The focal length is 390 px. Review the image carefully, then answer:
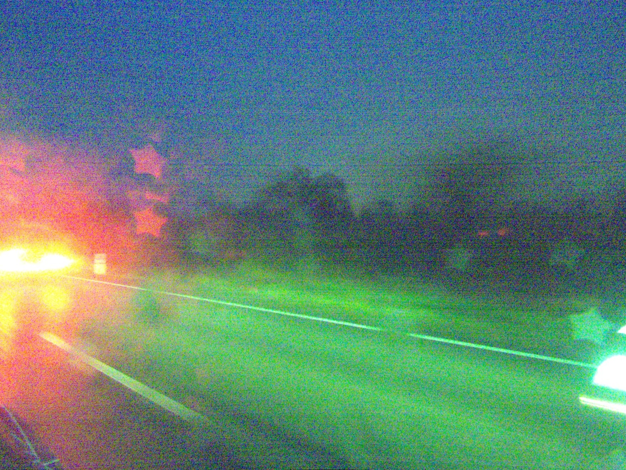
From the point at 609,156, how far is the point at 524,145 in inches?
68.7

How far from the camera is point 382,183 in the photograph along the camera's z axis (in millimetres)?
11928

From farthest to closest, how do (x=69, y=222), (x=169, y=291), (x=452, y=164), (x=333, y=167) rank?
(x=69, y=222)
(x=333, y=167)
(x=169, y=291)
(x=452, y=164)

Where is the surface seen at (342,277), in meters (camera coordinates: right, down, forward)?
(0.91, 1.26, 11.73)

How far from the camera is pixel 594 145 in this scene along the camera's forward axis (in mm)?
7763

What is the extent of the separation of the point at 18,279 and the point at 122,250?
8.04 m

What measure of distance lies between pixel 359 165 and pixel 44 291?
10936mm

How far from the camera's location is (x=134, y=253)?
65.9 ft

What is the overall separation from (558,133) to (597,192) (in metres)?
1.74

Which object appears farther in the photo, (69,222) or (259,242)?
(69,222)

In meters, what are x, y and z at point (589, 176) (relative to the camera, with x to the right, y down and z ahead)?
(5.40, -1.12, 7.41)

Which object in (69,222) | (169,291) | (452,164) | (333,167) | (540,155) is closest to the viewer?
(540,155)

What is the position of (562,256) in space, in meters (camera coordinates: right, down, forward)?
(5.08, 0.43, 7.76)

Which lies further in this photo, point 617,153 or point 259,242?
point 259,242

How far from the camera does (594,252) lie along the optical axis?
7.53 m

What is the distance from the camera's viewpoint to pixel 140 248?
2253 cm

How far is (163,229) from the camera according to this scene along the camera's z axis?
21.4 m

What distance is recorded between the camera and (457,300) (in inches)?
362

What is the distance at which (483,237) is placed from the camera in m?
9.19

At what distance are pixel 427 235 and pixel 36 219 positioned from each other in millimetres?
38044

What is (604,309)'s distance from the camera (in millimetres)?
7229

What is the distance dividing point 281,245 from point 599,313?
9450 mm

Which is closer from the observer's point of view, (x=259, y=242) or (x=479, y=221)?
(x=479, y=221)
